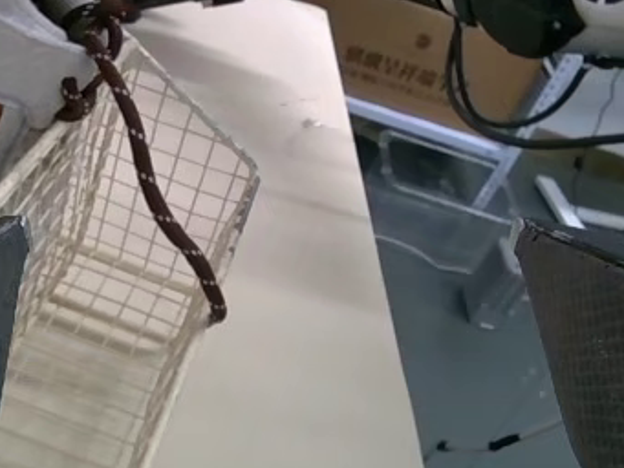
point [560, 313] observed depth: 3.8 inches
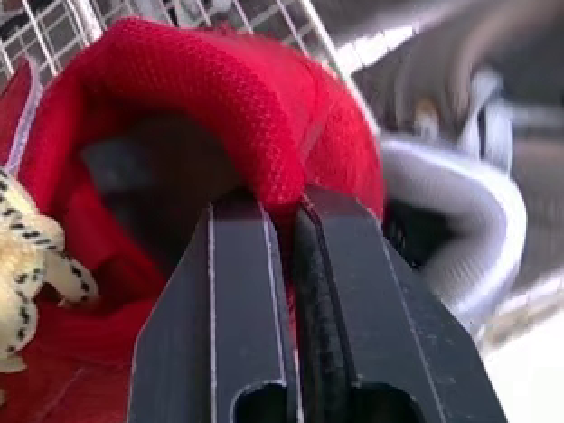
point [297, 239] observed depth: 3.4 inches
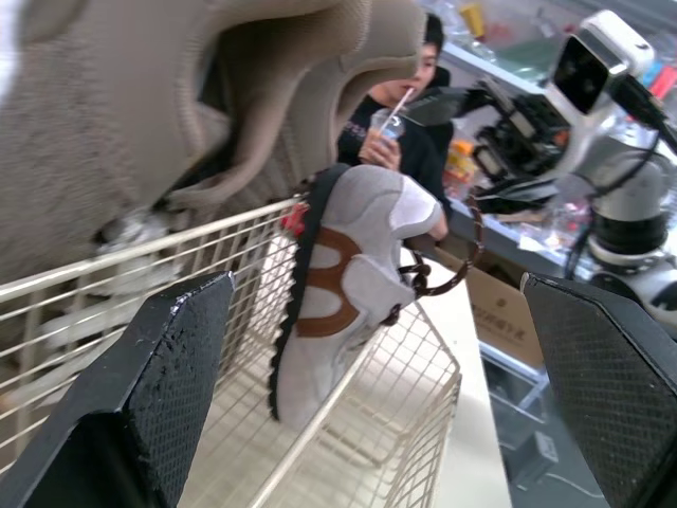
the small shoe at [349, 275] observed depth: 8.1 inches
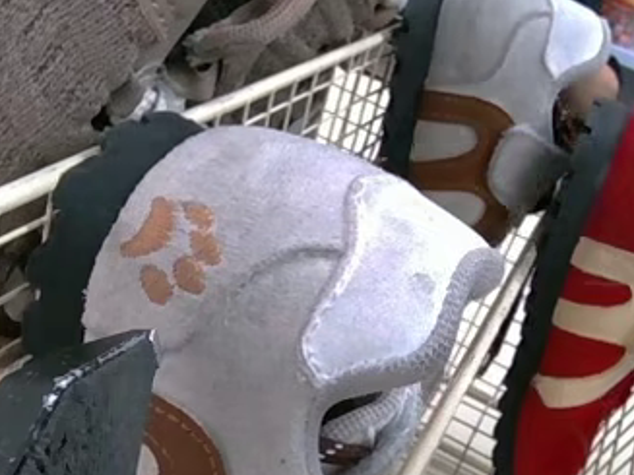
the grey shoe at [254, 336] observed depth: 4.6 inches
